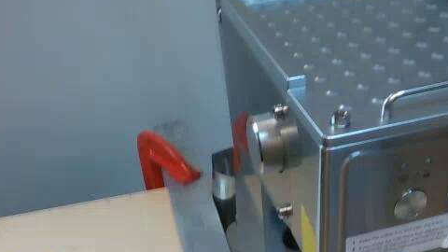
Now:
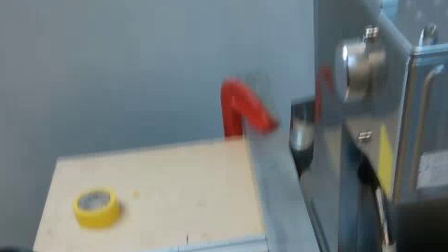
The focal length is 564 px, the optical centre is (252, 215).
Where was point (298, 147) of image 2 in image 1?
[222, 195]
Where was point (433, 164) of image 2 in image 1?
[359, 246]
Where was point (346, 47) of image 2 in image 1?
[256, 123]
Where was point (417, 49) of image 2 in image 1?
[329, 138]
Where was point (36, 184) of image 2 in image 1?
out of view
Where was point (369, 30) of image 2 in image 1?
[278, 108]
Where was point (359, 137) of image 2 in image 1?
[280, 210]
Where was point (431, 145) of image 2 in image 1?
[355, 227]
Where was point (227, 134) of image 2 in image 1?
[147, 187]
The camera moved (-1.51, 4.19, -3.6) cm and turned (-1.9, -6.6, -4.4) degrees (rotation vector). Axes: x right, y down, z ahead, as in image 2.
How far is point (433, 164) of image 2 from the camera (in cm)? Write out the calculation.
Match in image 1: (359, 246)
Lens distortion: small
Without the rotation = (359, 246) rotated by (1.9, 6.6, 4.4) degrees = (426, 239)
Parallax in y = 239 - 164 = 75 px
Pixels from centre = 239 - 215 = 24 px
Depth = (focal length * move down - pixels from centre * move ahead) / parallax = (564 * 4.19 - 24 * (-3.6)) / 75 = (2363.16 - (-86.4)) / 75 = 2449.56 / 75 = 32.7 cm
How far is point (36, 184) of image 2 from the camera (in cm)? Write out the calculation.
Match in image 1: out of view, so can't triangulate
Depth by eye: about 106.3 cm
